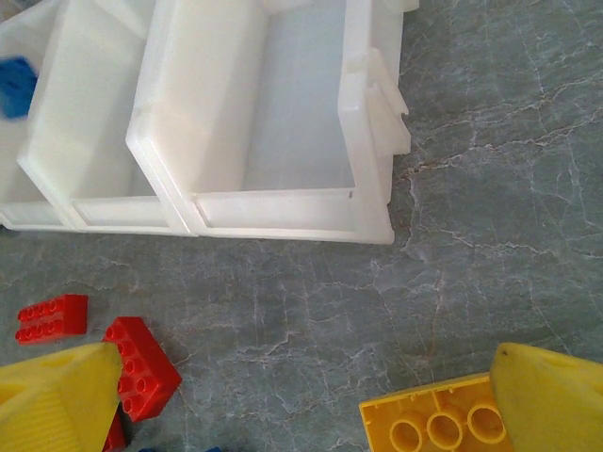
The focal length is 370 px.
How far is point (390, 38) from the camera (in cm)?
20.2
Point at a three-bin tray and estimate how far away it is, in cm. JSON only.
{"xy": [273, 209], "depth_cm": 18.3}
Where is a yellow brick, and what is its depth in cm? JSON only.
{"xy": [429, 428], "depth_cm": 14.5}
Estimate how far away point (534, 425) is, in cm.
7.7
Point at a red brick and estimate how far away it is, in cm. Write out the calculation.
Location: (141, 367)
Endpoints: (129, 316), (158, 413)
Span in pixels = √((158 - 129)² + (413 - 316)²) = 101 px
Actual span ≈ 6.9 cm
Distance from the camera = focal length · actual span / span in pixels = 370 · 6.9 / 101 = 25.3 cm
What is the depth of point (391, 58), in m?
0.202
